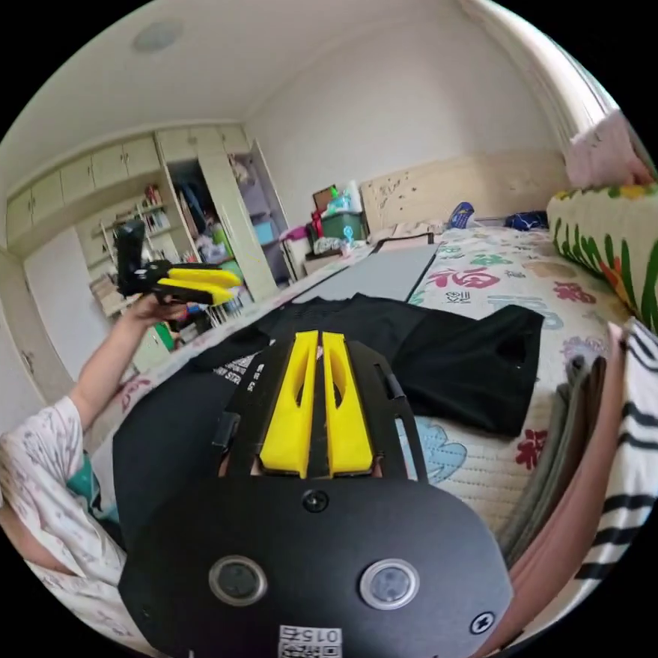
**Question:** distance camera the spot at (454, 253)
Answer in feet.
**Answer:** approx. 3.8ft

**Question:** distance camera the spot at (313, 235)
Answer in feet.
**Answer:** approx. 10.9ft

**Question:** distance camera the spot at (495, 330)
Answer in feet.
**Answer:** approx. 1.2ft

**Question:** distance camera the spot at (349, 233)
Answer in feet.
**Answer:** approx. 9.0ft

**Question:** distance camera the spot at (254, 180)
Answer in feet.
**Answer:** approx. 12.5ft

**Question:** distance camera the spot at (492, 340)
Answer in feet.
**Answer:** approx. 1.2ft

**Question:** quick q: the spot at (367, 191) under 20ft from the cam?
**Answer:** yep

